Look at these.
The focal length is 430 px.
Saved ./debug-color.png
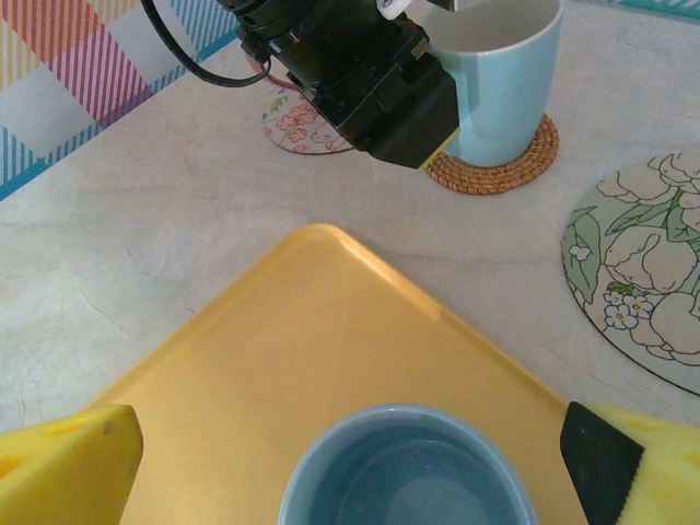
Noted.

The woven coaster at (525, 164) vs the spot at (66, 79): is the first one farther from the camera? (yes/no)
No
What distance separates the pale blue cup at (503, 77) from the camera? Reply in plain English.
Approximately 25.3 cm.
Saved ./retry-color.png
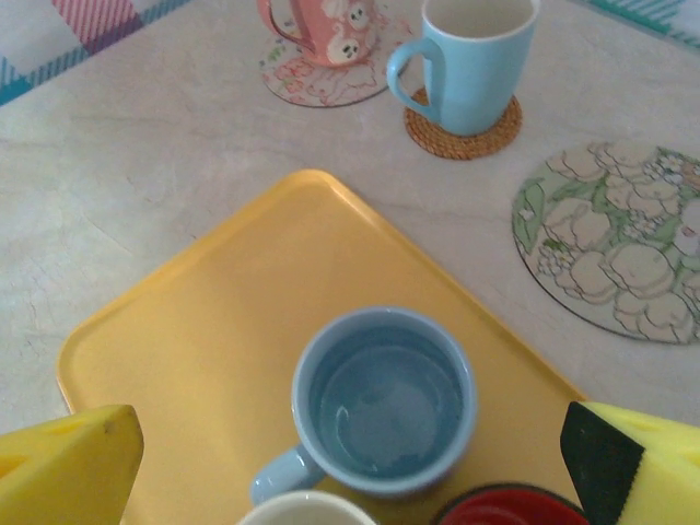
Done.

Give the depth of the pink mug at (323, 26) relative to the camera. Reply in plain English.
The pink mug at (323, 26) sits about 41.5 cm away.
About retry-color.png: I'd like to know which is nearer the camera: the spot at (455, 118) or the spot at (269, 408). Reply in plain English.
The spot at (269, 408) is closer.
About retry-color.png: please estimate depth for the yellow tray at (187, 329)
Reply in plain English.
The depth is 33.6 cm.
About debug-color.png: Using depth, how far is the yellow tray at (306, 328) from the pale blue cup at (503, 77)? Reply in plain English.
I'd say 20.2 cm.
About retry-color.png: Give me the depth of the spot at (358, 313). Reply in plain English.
23.1 cm or so.
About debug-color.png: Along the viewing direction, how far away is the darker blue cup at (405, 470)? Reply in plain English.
Roughly 22.7 cm from the viewpoint.
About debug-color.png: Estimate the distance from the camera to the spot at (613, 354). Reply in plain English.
Somewhere near 24.0 cm.
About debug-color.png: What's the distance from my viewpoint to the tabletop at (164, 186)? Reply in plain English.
44.0 cm, roughly.
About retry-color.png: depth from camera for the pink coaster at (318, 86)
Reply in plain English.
Its depth is about 45.2 cm.
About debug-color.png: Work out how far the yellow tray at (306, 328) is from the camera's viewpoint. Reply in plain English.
Somewhere near 29.9 cm.
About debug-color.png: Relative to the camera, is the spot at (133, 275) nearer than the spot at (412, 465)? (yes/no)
No
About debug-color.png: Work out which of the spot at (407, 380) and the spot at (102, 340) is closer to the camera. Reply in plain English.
Going with the spot at (407, 380).
